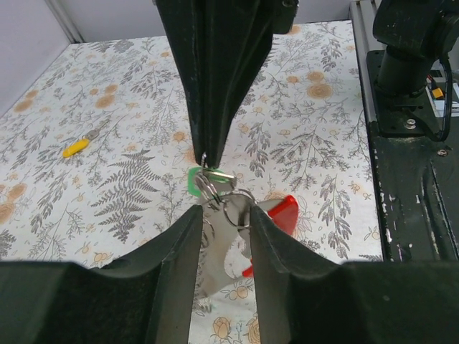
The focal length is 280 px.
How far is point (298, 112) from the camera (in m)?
0.431
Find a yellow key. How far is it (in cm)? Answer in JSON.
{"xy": [79, 146], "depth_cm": 46.8}
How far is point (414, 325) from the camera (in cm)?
3.0
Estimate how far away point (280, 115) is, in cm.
43.5
